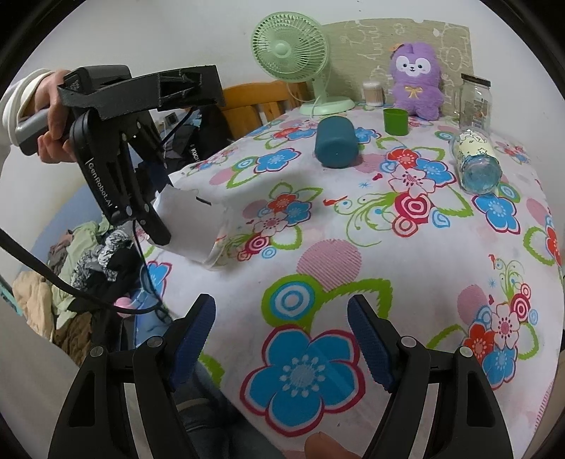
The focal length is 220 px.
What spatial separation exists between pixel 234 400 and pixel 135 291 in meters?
0.749

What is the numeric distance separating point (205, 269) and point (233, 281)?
45 mm

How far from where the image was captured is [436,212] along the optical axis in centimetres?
19.4

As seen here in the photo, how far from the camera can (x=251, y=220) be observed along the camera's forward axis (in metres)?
0.271

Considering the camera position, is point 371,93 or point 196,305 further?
point 371,93

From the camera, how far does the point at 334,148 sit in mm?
276

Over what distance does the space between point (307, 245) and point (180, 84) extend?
17.9cm

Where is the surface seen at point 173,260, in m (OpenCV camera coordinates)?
(-0.143, 0.025, 0.262)

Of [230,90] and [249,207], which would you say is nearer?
[249,207]

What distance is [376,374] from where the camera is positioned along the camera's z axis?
0.070 metres

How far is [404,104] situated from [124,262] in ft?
3.419

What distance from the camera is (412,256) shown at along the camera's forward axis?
0.564 ft

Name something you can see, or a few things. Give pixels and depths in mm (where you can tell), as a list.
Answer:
- teal cup (335, 147): 274 mm
- glass bottle (479, 161)
- green cup (396, 121): 318 mm

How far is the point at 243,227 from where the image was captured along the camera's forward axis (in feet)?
0.871

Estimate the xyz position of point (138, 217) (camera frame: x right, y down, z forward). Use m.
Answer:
(-0.115, -0.019, 0.148)

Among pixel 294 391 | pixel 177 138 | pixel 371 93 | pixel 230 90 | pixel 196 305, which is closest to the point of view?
pixel 196 305

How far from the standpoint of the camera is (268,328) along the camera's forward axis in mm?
167

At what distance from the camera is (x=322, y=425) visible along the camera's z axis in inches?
4.07
